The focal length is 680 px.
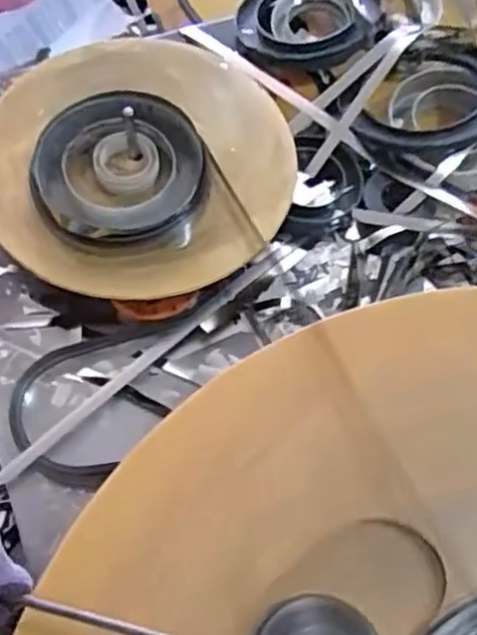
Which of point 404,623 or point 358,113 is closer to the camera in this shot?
point 404,623

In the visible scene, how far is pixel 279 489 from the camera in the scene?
0.503m

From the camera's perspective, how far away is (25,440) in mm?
568

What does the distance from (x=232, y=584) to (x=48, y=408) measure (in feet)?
0.731

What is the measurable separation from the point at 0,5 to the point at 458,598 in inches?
37.69

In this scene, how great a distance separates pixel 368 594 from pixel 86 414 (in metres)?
0.275

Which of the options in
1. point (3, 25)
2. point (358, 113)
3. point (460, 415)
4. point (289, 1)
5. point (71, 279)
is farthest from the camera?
point (3, 25)

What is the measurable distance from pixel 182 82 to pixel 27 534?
0.452 metres

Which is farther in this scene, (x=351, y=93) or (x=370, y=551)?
(x=351, y=93)

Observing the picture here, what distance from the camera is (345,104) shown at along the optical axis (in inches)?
28.81

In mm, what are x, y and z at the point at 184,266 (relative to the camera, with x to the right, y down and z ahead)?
(-47, -43, 604)

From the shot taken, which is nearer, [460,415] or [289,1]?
[460,415]

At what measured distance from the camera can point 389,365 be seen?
53.9 centimetres

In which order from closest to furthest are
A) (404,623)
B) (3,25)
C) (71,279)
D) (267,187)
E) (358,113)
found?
1. (404,623)
2. (71,279)
3. (267,187)
4. (358,113)
5. (3,25)

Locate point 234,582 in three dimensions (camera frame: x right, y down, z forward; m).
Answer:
(-0.003, 0.191, 0.473)

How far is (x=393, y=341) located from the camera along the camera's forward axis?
549 millimetres

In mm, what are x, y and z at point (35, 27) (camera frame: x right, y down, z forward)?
(-295, -415, 1045)

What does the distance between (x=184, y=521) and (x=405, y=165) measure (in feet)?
1.323

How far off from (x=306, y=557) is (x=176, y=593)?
9.7 cm

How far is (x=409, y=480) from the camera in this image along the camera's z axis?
0.507 m

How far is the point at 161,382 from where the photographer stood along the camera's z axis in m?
0.607

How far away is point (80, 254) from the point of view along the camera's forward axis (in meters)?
0.604

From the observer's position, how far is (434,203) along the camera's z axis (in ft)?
2.276
